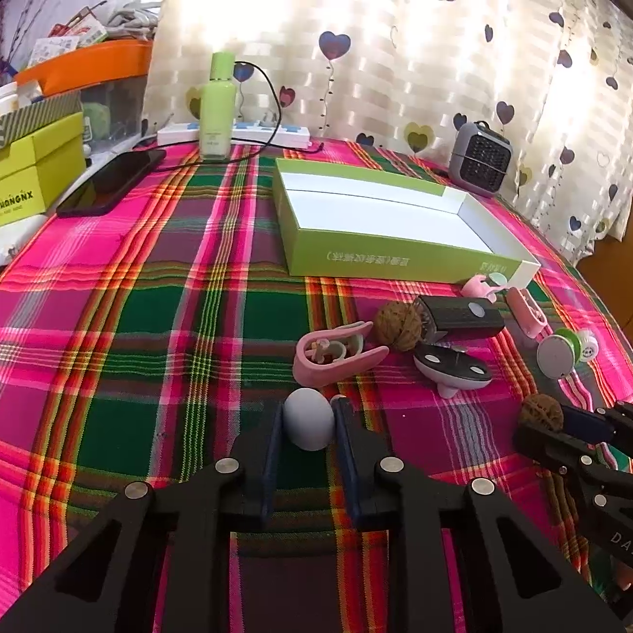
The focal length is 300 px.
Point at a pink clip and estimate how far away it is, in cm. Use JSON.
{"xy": [337, 353], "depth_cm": 14.7}
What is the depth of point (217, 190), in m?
0.270
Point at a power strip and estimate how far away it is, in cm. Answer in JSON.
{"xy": [259, 134], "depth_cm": 39.7}
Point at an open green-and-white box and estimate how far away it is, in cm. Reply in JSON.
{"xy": [385, 258], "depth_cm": 19.1}
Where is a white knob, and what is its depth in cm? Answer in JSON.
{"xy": [308, 425], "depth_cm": 11.0}
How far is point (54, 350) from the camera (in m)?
0.127
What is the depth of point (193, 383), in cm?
13.3
